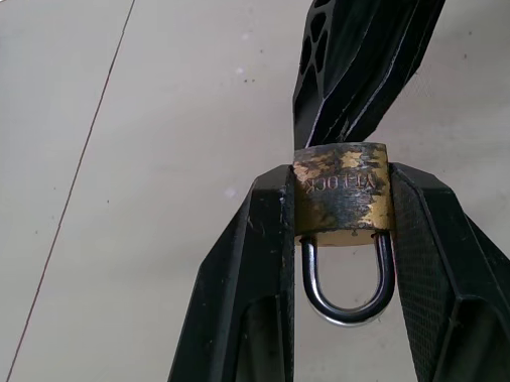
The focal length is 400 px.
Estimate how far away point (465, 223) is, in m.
0.069
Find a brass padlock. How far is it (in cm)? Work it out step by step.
Location: (344, 196)
Endpoints: (342, 143), (345, 324)
Size in pixels = √((345 − 342)² + (324 − 143)²) = 181 px
Real size ≈ 4.0 cm
Distance = focal length × real size / size in pixels = 400 × 4.0 / 181 = 8.8 cm
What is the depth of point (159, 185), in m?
0.220
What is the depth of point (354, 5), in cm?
10.9
